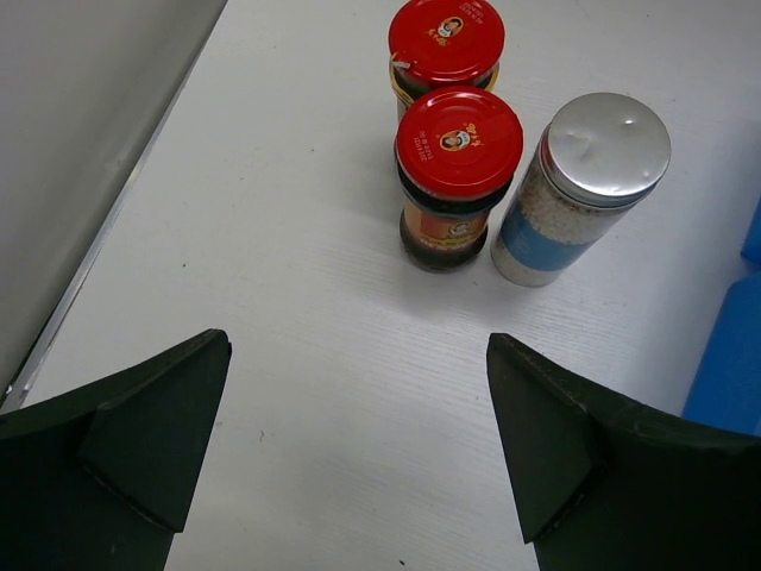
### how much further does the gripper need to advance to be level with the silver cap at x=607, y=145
11.0 cm

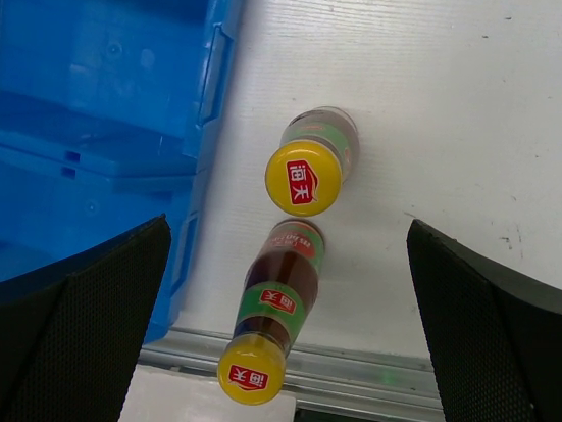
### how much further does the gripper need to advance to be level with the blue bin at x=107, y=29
24.8 cm

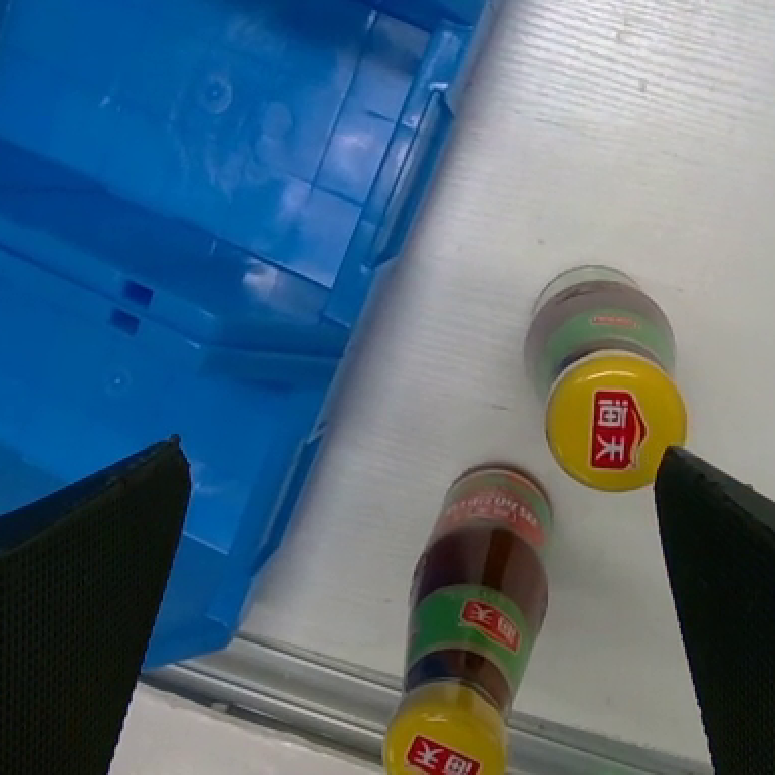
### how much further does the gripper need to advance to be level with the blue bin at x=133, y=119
25.1 cm

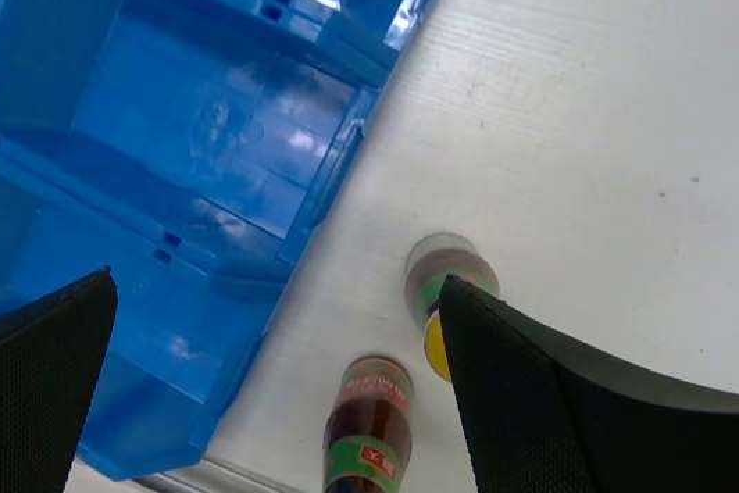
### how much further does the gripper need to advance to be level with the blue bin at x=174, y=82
27.4 cm

